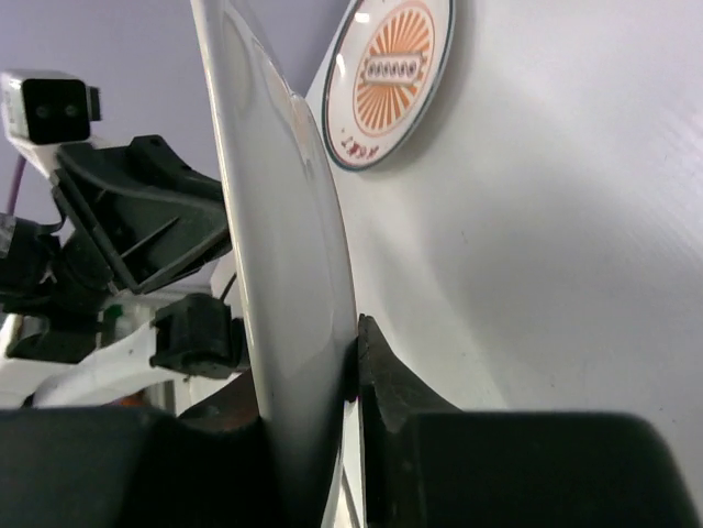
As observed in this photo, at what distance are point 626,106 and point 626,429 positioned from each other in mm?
263

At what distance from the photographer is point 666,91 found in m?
0.22

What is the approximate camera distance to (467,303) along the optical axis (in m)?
0.32

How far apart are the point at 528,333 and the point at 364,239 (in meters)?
0.20

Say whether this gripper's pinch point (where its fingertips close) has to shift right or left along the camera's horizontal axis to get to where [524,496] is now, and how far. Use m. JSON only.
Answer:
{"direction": "right", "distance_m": 0.017}

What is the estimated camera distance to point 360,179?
455mm

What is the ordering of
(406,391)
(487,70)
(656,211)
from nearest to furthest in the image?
(406,391), (656,211), (487,70)

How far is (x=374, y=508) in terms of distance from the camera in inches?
2.67

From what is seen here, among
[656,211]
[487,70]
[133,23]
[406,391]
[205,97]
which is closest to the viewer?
[406,391]

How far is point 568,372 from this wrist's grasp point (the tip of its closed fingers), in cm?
16.8

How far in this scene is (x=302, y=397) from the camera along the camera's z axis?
0.281 feet

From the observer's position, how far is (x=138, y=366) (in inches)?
18.44

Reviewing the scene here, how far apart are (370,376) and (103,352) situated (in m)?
0.50

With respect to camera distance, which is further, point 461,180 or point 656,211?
point 461,180

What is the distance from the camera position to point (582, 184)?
254 mm

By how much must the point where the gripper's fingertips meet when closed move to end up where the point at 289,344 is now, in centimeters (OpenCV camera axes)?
(-0.8, -0.3, -5.8)

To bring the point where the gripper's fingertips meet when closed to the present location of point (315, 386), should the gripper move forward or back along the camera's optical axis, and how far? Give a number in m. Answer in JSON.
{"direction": "back", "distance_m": 0.053}

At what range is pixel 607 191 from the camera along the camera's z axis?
0.24 m

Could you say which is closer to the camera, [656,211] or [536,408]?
[656,211]

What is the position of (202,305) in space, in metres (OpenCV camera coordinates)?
(-0.166, 0.042, 0.477)

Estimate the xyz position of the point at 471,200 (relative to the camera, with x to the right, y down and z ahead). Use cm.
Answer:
(8.8, -5.0, 32.4)

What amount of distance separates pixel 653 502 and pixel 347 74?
510 millimetres

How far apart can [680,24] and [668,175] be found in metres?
0.08

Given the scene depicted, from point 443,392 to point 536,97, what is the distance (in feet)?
0.71

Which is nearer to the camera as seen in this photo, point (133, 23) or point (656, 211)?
point (656, 211)

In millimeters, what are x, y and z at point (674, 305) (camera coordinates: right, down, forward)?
(156, 18, 208)

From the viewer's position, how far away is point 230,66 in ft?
0.28
